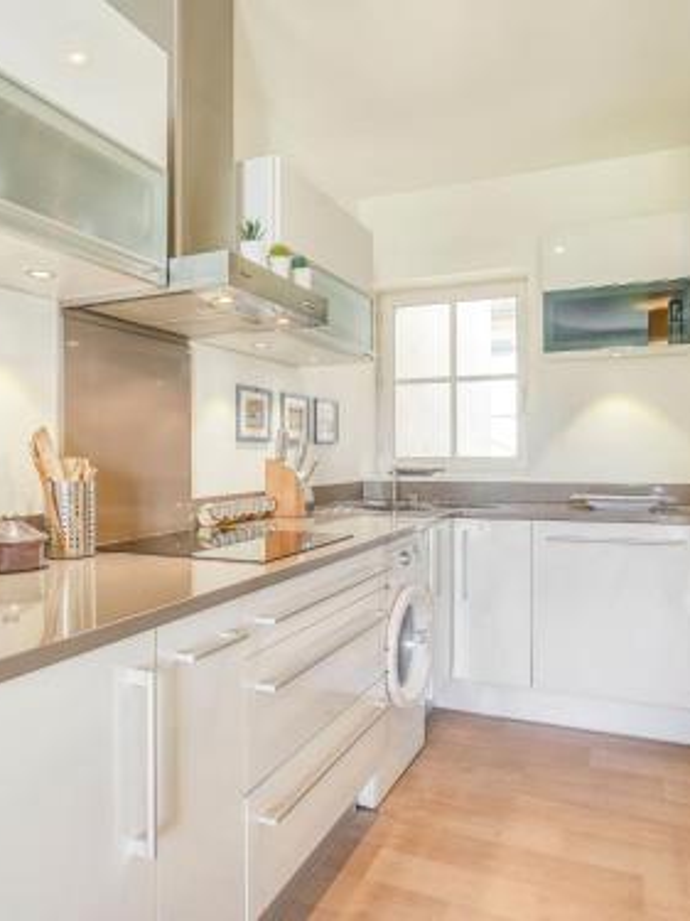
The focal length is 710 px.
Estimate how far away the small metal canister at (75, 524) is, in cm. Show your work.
Endpoints: (72, 479), (72, 559)
Real size ≈ 19.7 cm
Size in the image = 559 - 479 = 80 px
Depth = focal length · real size / size in the image = 710 · 19.7 / 80 = 174.8 cm
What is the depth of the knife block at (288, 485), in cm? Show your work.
Endpoints: (281, 459), (281, 518)
Real size ≈ 24.1 cm
Size in the image = 518 - 459 = 59 px
Depth = focal length · real size / size in the image = 710 · 24.1 / 59 = 290.0 cm
